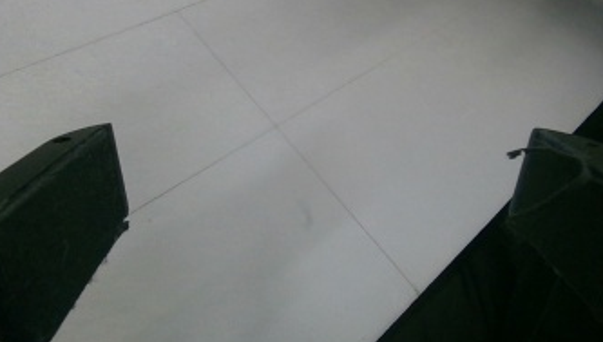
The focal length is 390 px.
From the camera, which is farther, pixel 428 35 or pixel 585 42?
pixel 585 42

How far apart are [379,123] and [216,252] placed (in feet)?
0.38

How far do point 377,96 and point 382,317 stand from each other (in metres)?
0.12

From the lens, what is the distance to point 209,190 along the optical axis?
7.16 inches

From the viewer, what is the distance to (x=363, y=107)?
22.6cm

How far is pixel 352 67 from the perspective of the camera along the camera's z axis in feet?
0.78

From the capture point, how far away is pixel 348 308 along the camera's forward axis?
0.568 feet

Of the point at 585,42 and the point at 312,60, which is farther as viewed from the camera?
the point at 585,42

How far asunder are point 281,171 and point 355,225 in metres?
0.04

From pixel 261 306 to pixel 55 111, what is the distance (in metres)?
0.13

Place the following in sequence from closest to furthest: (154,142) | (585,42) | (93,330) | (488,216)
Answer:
(93,330), (154,142), (488,216), (585,42)

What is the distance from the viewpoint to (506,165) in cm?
23.3

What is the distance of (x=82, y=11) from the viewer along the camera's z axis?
0.21m

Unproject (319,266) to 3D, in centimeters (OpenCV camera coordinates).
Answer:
(0.8, 4.4, 17.8)

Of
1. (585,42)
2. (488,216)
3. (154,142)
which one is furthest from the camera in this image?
(585,42)

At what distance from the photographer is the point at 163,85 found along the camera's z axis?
201mm

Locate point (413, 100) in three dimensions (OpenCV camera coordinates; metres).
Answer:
(0.067, -0.042, 0.238)

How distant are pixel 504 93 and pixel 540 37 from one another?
0.251ft

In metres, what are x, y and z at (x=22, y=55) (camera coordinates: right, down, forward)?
(-0.137, -0.057, 0.190)

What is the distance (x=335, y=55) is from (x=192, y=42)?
84 mm

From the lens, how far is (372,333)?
17.1 centimetres

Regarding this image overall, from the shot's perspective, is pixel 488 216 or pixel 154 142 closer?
pixel 154 142

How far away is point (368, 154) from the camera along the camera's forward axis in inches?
8.37
